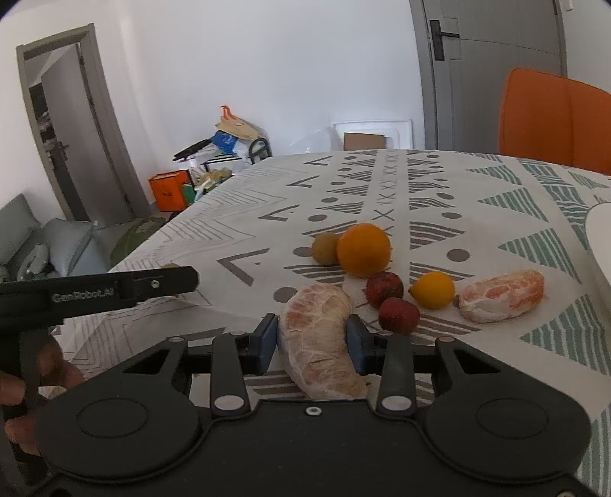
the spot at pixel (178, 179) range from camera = 205.4 cm
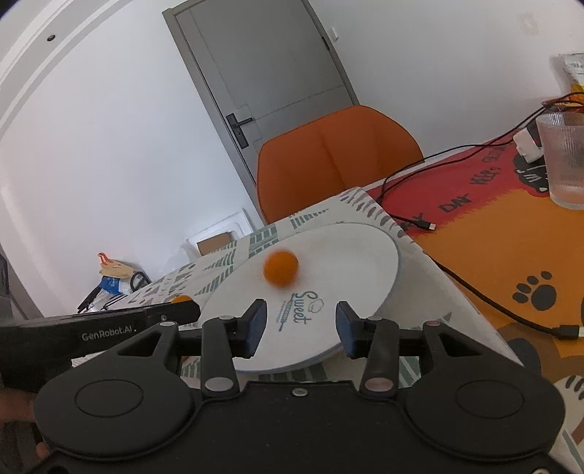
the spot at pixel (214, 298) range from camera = 29.3 cm
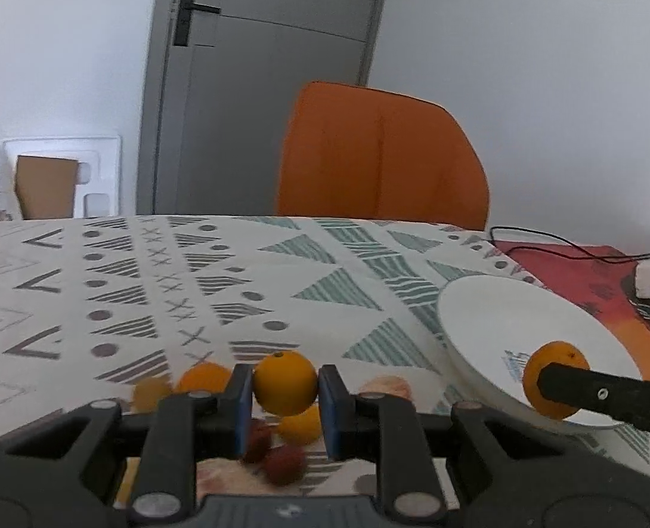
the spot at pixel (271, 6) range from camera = 145.1 cm
